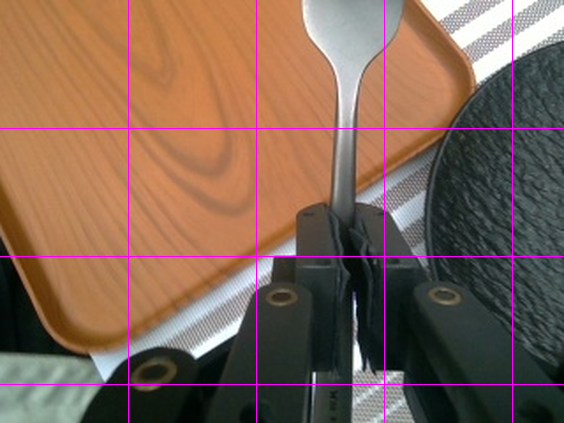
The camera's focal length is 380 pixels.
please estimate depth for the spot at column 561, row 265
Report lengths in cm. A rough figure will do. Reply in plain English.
The z-distance from the camera to the spot at column 561, row 265 is 19 cm.
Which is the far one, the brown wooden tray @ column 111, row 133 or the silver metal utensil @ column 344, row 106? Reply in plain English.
Given the brown wooden tray @ column 111, row 133 and the silver metal utensil @ column 344, row 106, the farther one from the lens is the brown wooden tray.
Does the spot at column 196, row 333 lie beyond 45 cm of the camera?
Nope.
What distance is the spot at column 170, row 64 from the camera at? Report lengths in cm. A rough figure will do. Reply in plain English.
The range from the camera to the spot at column 170, row 64 is 24 cm.
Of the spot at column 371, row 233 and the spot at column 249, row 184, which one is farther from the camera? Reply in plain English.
From the camera's viewpoint, the farther of the spot at column 249, row 184 and the spot at column 371, row 233 is the spot at column 249, row 184.
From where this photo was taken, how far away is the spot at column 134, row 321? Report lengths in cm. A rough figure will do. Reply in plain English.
The distance between the lens and the spot at column 134, row 321 is 21 cm.
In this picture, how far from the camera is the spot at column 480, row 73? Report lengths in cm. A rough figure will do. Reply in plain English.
The estimated depth of the spot at column 480, row 73 from the camera is 22 cm.
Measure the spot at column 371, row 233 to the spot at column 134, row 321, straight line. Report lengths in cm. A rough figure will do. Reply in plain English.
The actual distance between the spot at column 371, row 233 and the spot at column 134, row 321 is close to 17 cm.
